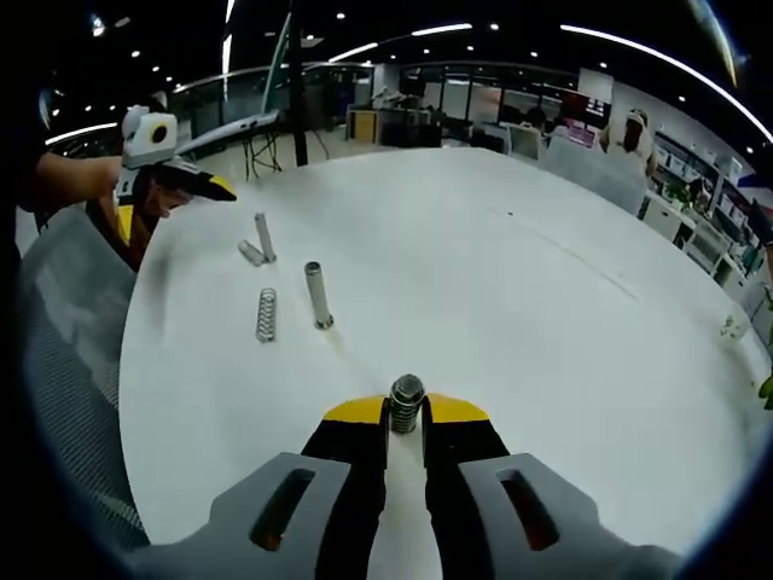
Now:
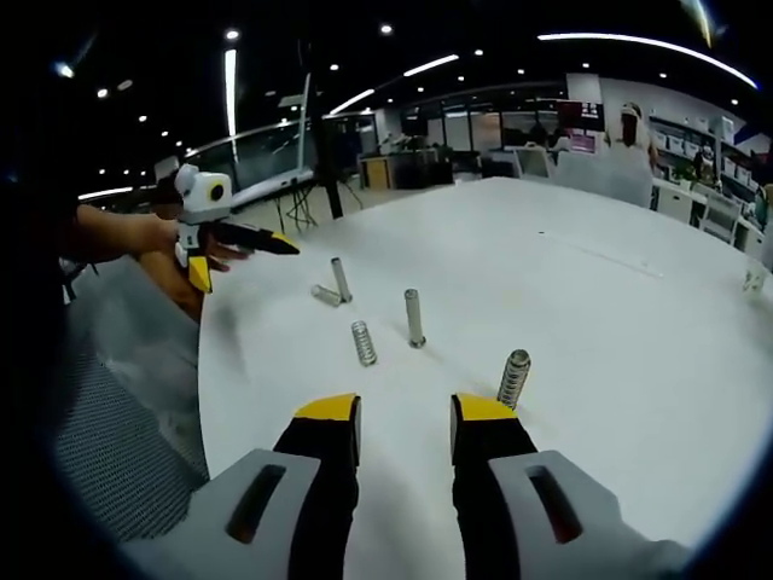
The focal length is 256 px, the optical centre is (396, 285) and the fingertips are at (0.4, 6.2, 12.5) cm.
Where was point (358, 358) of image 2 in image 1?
[256, 331]
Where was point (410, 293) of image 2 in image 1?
[312, 267]
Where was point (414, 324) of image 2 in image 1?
[318, 303]
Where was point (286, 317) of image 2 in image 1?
[212, 272]
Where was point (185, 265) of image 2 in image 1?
[116, 213]
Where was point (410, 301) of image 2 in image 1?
[311, 277]
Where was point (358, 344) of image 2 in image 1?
[261, 315]
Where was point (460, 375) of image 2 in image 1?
[359, 372]
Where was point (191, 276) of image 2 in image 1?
[119, 226]
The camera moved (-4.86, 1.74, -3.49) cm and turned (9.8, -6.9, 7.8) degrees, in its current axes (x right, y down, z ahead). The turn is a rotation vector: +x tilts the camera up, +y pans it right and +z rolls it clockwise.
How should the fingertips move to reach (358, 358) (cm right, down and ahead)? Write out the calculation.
Same point in image 1: (256, 331)
Lens distortion: too large to triangulate
Depth by eye ≈ 23.2 cm
Right of the camera ≈ -3.5 cm
Down from the camera ≈ 6.8 cm
Offset = (right, down, depth) - fingertips = (-3.5, 6.8, 23.2) - (0.4, 6.2, 12.5) = (-3.9, 0.6, 10.7) cm
Would closing now pinch that exact spot? no
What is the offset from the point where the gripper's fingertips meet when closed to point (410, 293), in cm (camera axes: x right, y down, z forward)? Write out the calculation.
Same point in image 1: (312, 267)
Lens distortion: small
Corrected for the turn = (312, 267) rotated by (-9.8, 6.9, -7.8) degrees = (346, 320)
Shift in x = 346 - 410 = -64 px
Pixels from centre = 346 - 396 = -50 px
Depth = (focal length × move right - pixels from centre × move ahead) / shift = (256 × (-4.86) - (-50) × (-3.49)) / (-64) = (-1244.16 - 174.5) / (-64) = -1418.66 / (-64) = 22.2 cm
Right of the camera = (x - centre x) × depth / focal length = (410 - 396) × 22.2 / 256 = 1.2 cm
Down from the camera = (y - centre y) × depth / focal length = (293 - 285) × 22.2 / 256 = 0.7 cm
Offset = (right, down, depth) - fingertips = (1.2, 0.7, 22.2) - (0.4, 6.2, 12.5) = (0.8, -5.5, 9.7) cm
Would closing now pinch that exact spot? no
